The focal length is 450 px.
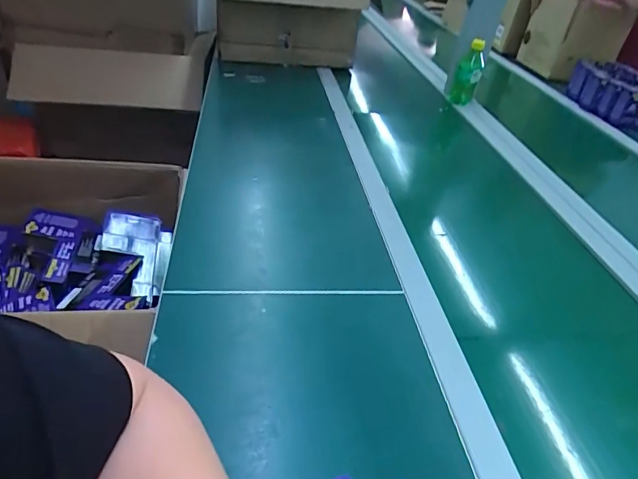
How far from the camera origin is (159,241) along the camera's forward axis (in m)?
0.863

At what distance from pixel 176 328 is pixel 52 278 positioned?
14.38 inches

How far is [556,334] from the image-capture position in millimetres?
1562

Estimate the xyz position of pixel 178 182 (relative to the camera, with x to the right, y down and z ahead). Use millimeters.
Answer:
(-278, -113, 898)

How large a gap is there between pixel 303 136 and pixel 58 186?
0.503m

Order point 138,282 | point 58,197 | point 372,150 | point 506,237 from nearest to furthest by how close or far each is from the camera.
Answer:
point 138,282 → point 58,197 → point 372,150 → point 506,237

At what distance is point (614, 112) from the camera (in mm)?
1222

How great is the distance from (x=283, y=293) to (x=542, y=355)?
136.4cm

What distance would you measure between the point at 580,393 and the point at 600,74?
104.1 cm

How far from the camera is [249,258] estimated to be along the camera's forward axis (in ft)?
2.069

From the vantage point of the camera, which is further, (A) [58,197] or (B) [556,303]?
(B) [556,303]

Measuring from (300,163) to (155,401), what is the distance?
0.810 metres

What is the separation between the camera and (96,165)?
0.857 meters

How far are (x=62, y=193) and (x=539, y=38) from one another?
61.68 inches

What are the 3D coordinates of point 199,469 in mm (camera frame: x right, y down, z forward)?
(-76, 147, 290)

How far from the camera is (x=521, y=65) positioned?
1.733 metres

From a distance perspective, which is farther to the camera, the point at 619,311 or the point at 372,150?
the point at 619,311

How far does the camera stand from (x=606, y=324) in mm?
1504

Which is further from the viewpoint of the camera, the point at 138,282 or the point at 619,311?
the point at 619,311

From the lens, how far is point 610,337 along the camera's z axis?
4.955 feet

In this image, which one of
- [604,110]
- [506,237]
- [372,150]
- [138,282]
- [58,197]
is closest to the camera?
[138,282]

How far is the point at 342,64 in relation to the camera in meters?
1.283

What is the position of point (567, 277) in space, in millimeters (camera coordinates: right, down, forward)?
(816, 126, 1493)
